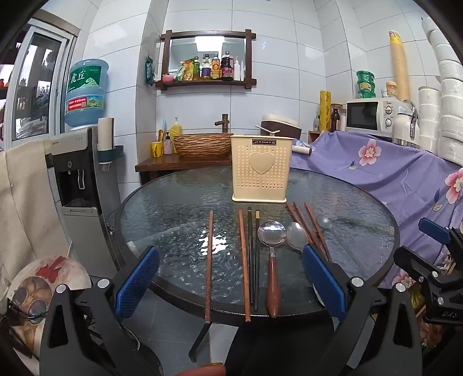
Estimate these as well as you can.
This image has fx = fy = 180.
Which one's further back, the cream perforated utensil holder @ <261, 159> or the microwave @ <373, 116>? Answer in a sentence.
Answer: Of the cream perforated utensil holder @ <261, 159> and the microwave @ <373, 116>, the more distant from the viewpoint is the microwave.
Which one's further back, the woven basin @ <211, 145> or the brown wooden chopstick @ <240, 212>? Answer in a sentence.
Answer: Of the woven basin @ <211, 145> and the brown wooden chopstick @ <240, 212>, the more distant from the viewpoint is the woven basin.
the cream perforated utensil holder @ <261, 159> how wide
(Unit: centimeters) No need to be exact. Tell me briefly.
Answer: The cream perforated utensil holder @ <261, 159> measures 13 centimeters across.
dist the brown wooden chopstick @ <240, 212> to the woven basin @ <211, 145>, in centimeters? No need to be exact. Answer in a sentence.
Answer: The Euclidean distance from the brown wooden chopstick @ <240, 212> to the woven basin @ <211, 145> measures 68 centimeters.
